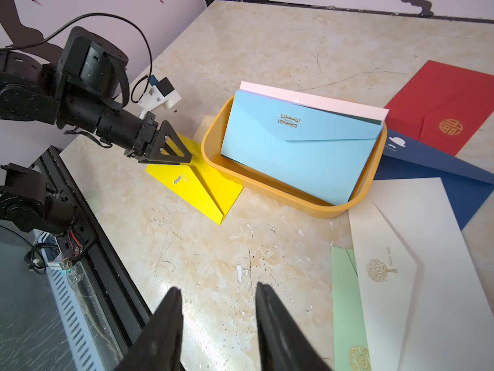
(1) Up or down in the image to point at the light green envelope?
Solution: down
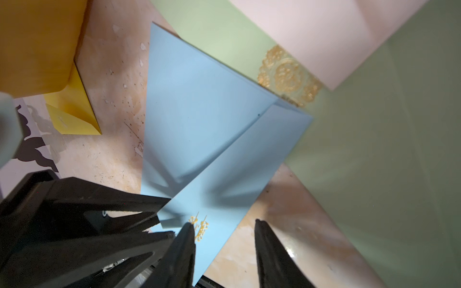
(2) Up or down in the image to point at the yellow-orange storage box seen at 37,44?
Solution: up
